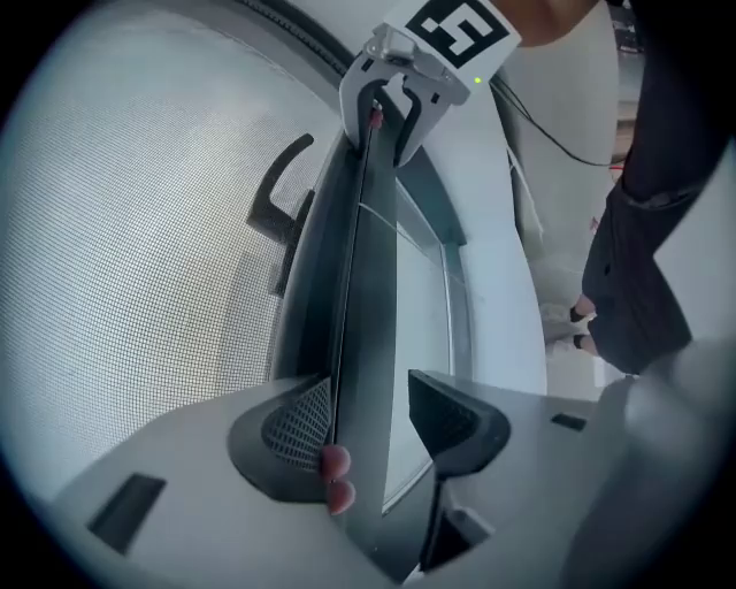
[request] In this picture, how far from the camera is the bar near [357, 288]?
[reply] 11.5cm
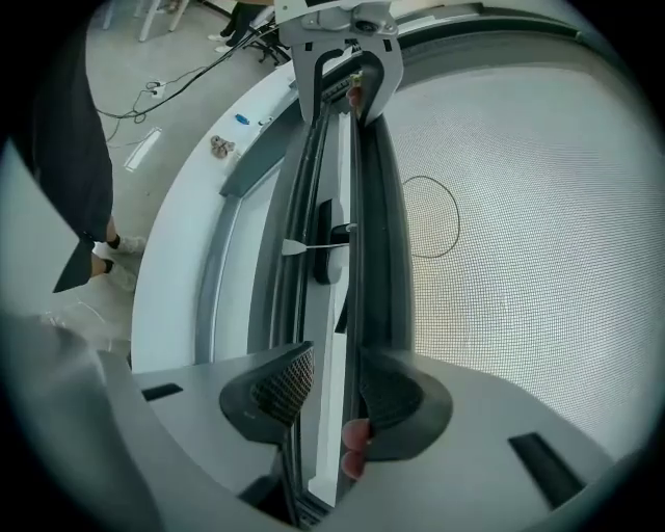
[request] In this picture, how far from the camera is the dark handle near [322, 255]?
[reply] 19.0cm
